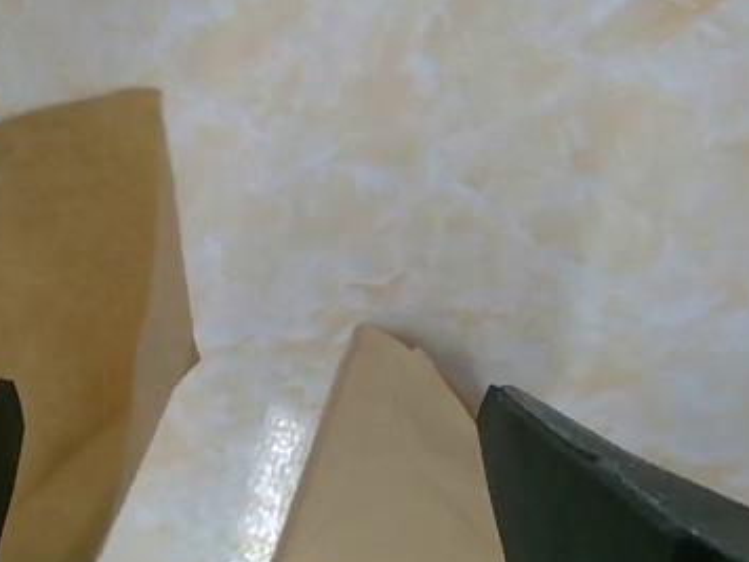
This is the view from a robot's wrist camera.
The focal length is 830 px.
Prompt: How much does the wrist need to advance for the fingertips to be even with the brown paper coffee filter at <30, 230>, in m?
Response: 0.023

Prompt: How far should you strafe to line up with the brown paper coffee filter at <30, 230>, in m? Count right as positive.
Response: -0.039

